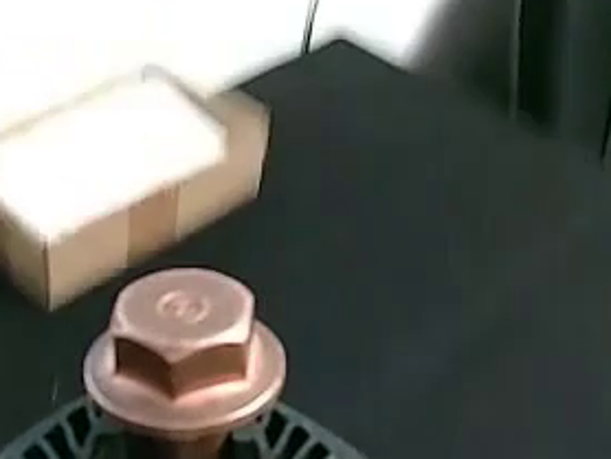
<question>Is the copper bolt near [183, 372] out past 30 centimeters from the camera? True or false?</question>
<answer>False</answer>
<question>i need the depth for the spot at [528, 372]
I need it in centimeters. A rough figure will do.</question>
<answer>63 centimeters</answer>
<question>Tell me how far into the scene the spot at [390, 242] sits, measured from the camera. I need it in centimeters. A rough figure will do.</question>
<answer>72 centimeters</answer>
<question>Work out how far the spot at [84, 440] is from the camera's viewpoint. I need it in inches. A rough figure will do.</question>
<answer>5 inches</answer>
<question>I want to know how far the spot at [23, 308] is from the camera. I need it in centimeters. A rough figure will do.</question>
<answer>61 centimeters</answer>
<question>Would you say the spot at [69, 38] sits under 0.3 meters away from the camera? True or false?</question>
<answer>False</answer>
